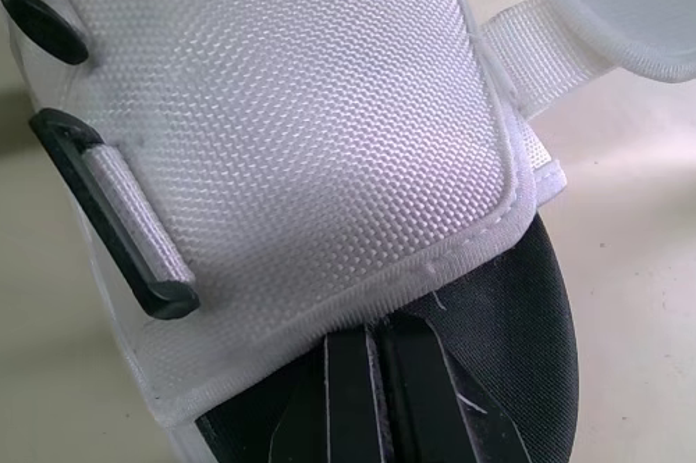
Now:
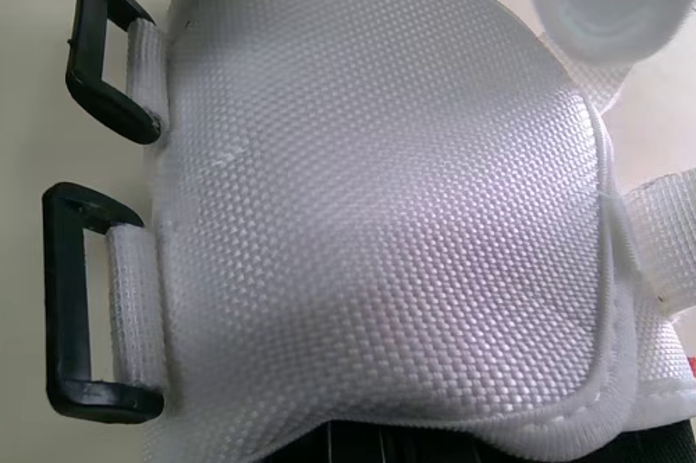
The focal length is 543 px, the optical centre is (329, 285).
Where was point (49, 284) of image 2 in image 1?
on the gripper
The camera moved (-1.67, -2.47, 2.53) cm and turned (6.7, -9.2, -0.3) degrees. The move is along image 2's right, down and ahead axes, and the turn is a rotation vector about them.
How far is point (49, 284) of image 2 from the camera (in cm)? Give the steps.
In image 1: it moves with the camera, so can't triangulate
Depth by eye ≈ 7.2 cm
